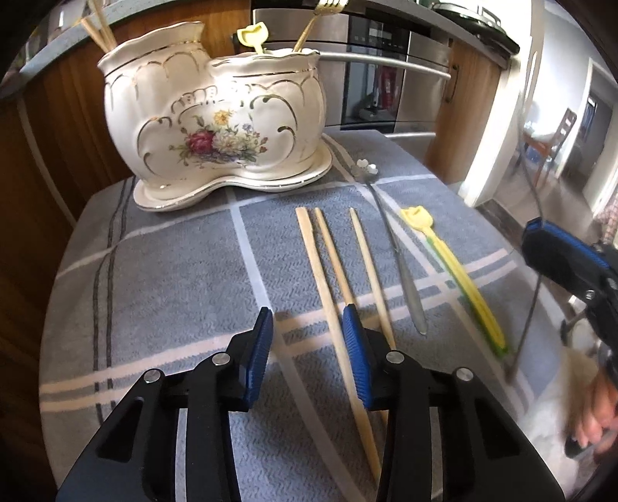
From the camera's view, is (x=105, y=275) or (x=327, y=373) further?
(x=105, y=275)

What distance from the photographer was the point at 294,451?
84mm

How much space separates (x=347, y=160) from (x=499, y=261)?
181 millimetres

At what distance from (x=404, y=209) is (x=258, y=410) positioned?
0.591 feet

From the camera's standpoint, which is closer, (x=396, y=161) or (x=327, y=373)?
(x=327, y=373)

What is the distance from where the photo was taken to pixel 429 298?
0.139 metres

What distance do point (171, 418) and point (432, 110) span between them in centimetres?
85.7

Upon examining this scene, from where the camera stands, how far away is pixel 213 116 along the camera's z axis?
12.7cm

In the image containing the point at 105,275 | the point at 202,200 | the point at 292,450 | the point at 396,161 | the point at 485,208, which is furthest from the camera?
the point at 485,208

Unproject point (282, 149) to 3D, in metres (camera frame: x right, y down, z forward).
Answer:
(-0.019, -0.073, 0.153)

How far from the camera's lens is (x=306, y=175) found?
0.178 metres

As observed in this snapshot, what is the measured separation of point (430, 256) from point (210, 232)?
6.59 inches

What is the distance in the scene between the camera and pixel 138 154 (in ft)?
0.401

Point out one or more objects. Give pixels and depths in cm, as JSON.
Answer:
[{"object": "white floral ceramic holder", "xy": [216, 128], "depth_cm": 13.4}, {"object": "yellow utensil", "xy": [460, 278], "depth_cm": 14.2}, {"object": "silver spoon", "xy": [398, 255], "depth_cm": 16.1}, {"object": "table", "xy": [155, 270], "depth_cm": 14.7}]

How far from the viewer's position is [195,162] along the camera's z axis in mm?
152

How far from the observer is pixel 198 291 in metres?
0.139

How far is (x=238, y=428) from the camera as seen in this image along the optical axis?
9.0 centimetres

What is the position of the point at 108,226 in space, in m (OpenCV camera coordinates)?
(-0.202, -0.029, 0.175)
